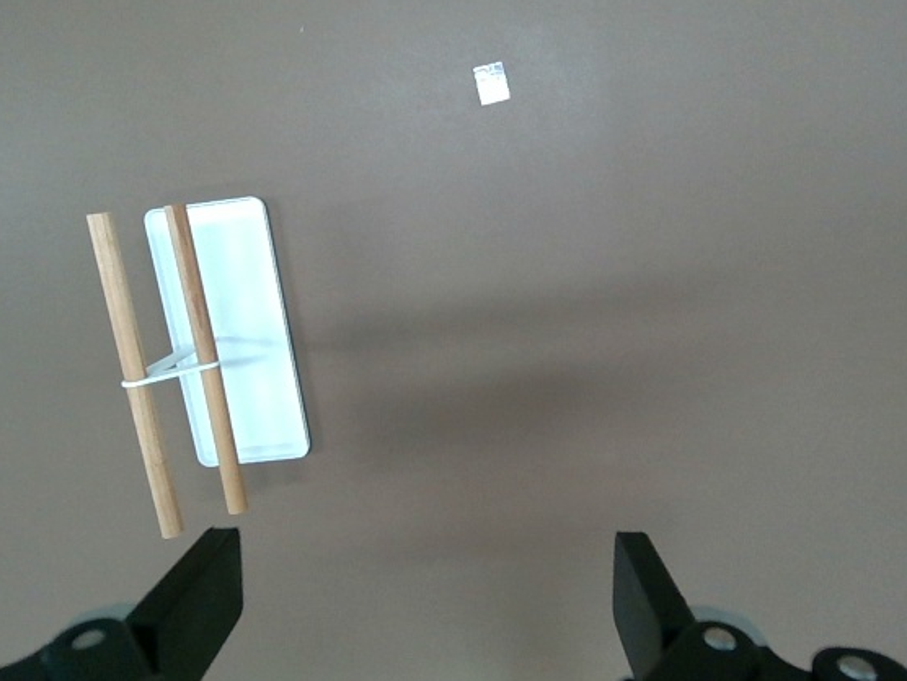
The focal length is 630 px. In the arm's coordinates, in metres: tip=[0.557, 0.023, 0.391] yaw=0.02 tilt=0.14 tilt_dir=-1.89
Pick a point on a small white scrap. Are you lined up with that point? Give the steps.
Small white scrap: pixel (491, 84)
Spot straight below the gripper: (479, 272)
Gap right in the picture ≈ 0.013 m
Gap up in the picture ≈ 0.159 m
Picture right, in the arm's axes = (cos(yaw), sin(yaw)) = (cos(0.02), sin(0.02)) = (1.000, 0.020)
Picture up, in the arm's axes = (-sin(yaw), cos(yaw)) = (-0.020, 1.000)
Move = gap right × picture right + gap up × picture up = 0.013 × (1.000, 0.020) + 0.159 × (-0.020, 1.000) = (0.010, 0.159) m
New position = tip + move = (0.557, 0.023) + (0.010, 0.159) = (0.567, 0.182) m
Length of the move = √(0.010² + 0.159²) = 0.159 m
Lined up (within 0.02 m)? 0.159 ≥ 0.02, so no
